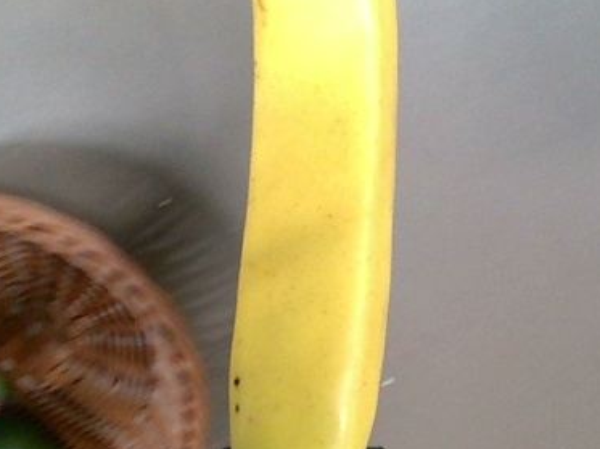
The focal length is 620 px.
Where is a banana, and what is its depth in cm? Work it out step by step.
Location: (309, 335)
Edges: (247, 211), (391, 212)
Span in pixels = √((391 − 247)² + (212 − 211)²) = 144 px
Actual span ≈ 3.1 cm
Distance from the camera = focal length × actual span ÷ span in pixels = 620 × 3.1 ÷ 144 = 13.3 cm
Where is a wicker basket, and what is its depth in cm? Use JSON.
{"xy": [90, 343], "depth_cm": 36.9}
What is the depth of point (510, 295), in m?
0.40
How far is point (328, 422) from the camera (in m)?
0.13
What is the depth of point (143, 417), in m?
0.37
